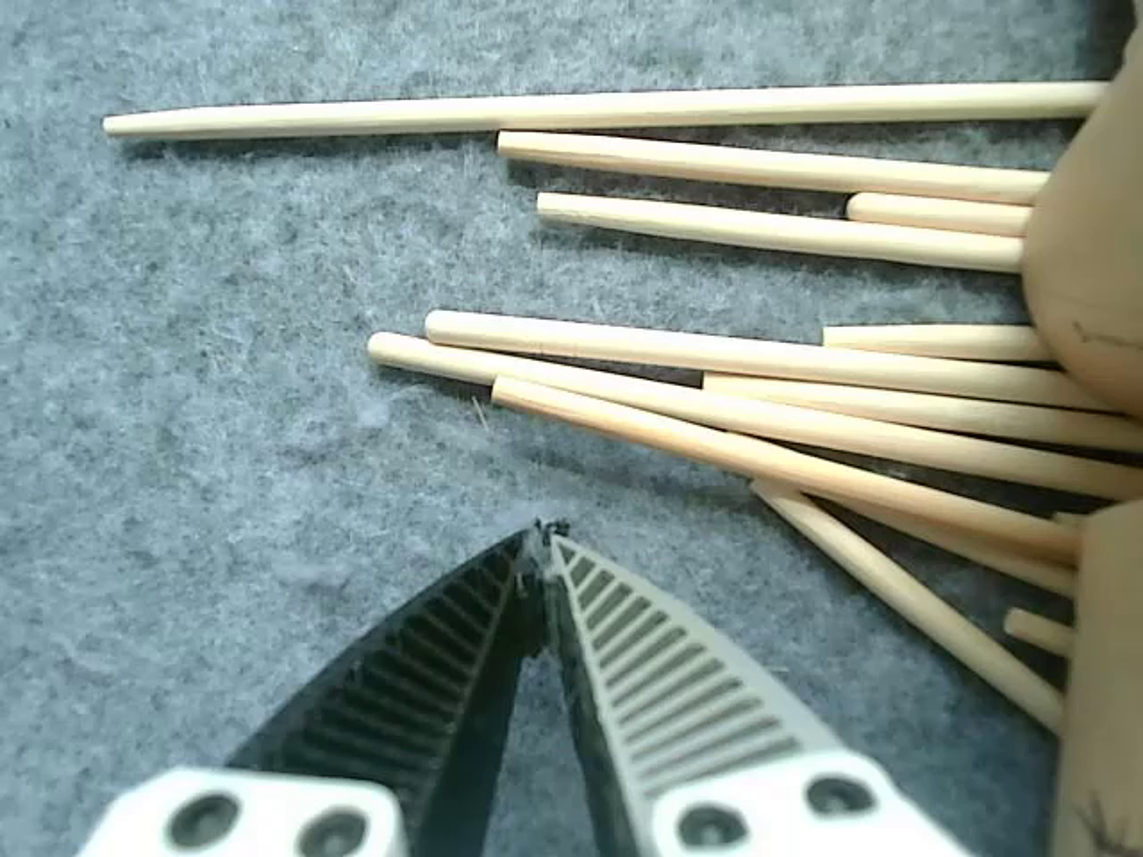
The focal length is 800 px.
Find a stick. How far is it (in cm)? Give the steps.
Position in the image: (736, 227)
Opposite edges: (539, 206), (1020, 257)
Apparent span = sqrt((1020 - 539)^2 + (257 - 206)^2) = 484 px
True span ≈ 7.8 cm
Distance = focal length * true span / apparent span = 800 * 7.8 / 484 = 12.9 cm
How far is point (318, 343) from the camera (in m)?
0.146
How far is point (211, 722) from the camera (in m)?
0.141
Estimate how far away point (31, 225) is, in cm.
15.5
